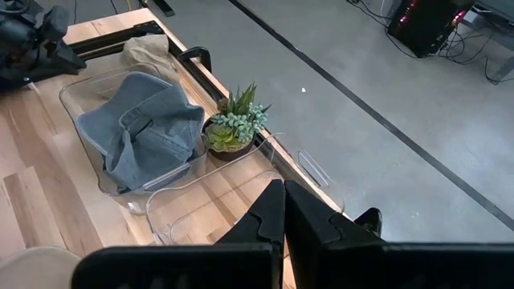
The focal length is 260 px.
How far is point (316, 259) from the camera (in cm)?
6.4
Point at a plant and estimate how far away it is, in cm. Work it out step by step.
Position in the image: (239, 120)
Edge pixels: (210, 140), (257, 104)
Span in the image = sqrt((257 - 210)**2 + (140 - 104)**2) = 59 px
Actual span ~ 10.6 cm
Depth = focal length * actual span / span in the image = 260 * 10.6 / 59 = 46.7 cm
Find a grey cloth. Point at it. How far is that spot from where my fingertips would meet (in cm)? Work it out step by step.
Where the fingertips would meet: at (287, 189), depth ~ 10.9 cm
Grey cloth: at (141, 129), depth ~ 46.3 cm
Forward = object depth - fingertip depth = 46.3 - 10.9 = 35.4 cm
Right of the fingertips ~ -22.5 cm
Down from the fingertips ~ -4.6 cm
Total distance = sqrt(forward**2 + right**2 + down**2) = sqrt(35.4**2 + (-22.5)**2 + (-4.6)**2) = 42.2 cm
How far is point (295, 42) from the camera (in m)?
2.316
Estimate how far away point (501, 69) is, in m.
2.272
